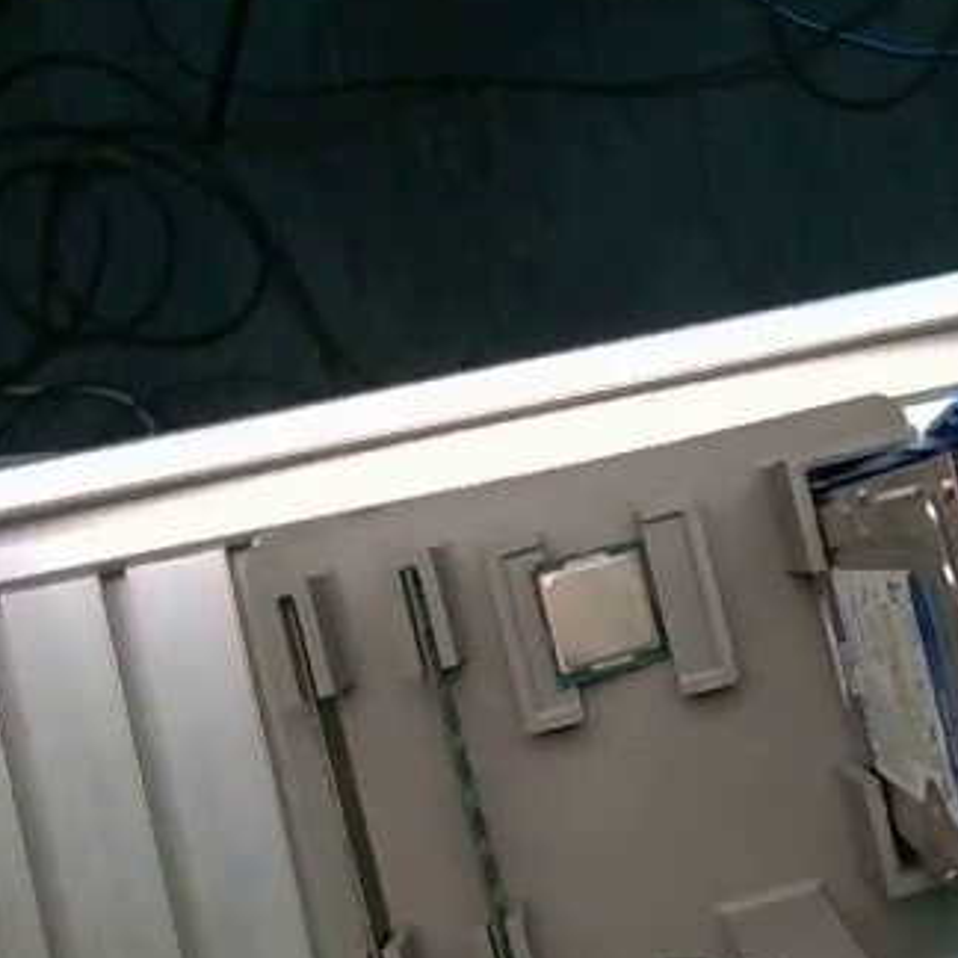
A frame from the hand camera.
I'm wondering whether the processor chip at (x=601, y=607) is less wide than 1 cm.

no

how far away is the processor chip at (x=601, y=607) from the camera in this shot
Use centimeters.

35.1 cm

